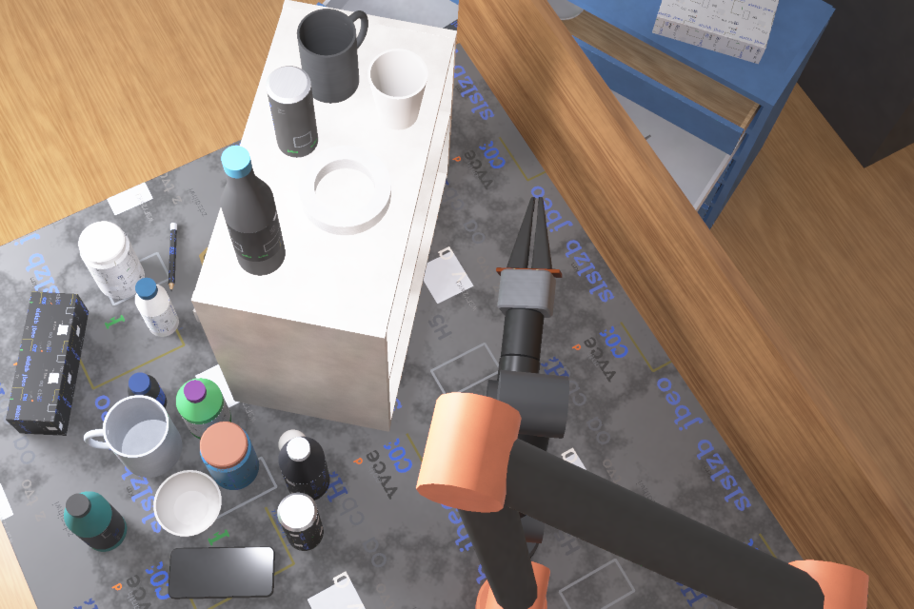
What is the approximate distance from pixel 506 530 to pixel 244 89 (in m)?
1.821

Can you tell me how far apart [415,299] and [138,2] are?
1.415 metres

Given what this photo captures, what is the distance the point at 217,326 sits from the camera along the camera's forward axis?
1.483m

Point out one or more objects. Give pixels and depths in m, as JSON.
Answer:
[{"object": "phone", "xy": [222, 572], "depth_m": 1.656}, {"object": "jar", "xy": [110, 259], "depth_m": 1.703}]

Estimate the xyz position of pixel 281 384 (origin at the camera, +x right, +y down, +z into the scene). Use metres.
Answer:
(-0.246, 0.113, 1.649)

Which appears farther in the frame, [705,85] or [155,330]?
[705,85]

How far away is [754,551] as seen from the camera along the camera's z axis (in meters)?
1.072

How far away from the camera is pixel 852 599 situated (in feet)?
3.547

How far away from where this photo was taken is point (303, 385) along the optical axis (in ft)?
5.360

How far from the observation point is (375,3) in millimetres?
2464

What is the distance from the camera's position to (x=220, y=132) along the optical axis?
8.829 feet

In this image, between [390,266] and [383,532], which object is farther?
[383,532]

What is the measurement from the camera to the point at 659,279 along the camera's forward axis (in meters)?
1.715

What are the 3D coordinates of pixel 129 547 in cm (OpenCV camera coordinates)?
(-46.5, 34.6, 167.3)

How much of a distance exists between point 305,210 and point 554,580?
2.117ft

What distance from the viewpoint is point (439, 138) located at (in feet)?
5.683

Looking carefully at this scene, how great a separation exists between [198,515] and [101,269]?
15.14 inches

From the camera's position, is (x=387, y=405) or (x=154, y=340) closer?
(x=387, y=405)
